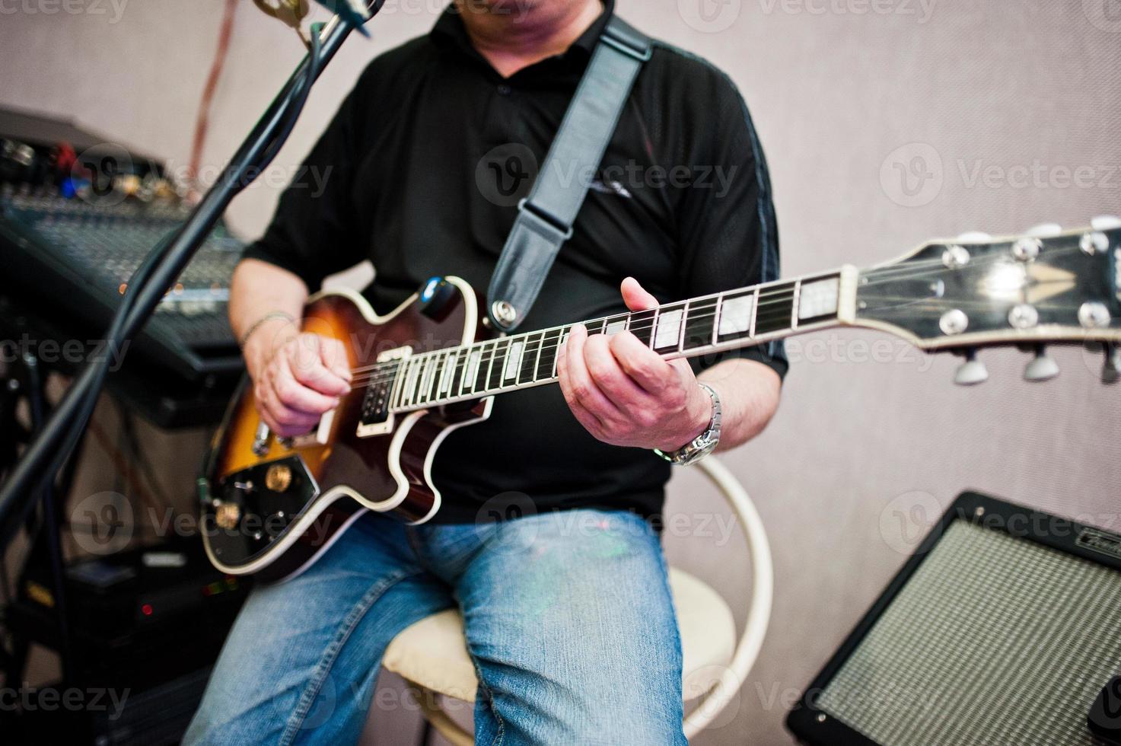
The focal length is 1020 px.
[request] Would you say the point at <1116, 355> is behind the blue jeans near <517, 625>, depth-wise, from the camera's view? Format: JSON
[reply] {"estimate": false}
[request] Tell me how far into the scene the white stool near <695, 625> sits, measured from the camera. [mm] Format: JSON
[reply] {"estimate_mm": 1101}
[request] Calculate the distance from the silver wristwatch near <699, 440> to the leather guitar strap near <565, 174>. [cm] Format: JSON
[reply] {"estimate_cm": 36.1}
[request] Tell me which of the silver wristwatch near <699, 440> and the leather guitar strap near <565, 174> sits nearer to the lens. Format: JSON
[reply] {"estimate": "silver wristwatch"}
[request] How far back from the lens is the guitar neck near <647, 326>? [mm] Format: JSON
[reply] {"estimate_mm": 850}
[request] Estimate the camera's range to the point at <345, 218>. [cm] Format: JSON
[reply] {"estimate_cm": 129.9}
